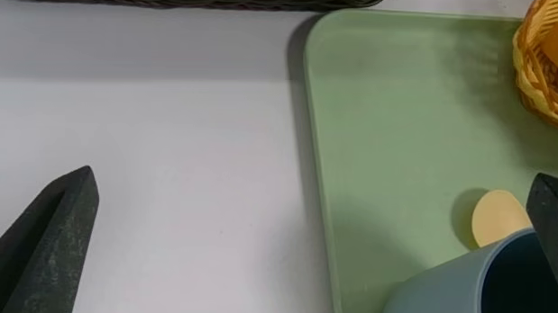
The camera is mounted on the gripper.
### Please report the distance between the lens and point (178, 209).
approx. 30.6 cm

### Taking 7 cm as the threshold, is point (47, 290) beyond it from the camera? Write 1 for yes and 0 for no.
1

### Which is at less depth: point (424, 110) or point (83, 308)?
point (83, 308)

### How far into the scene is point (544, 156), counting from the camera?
approx. 37.1 cm

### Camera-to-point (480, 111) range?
approx. 37.3 cm

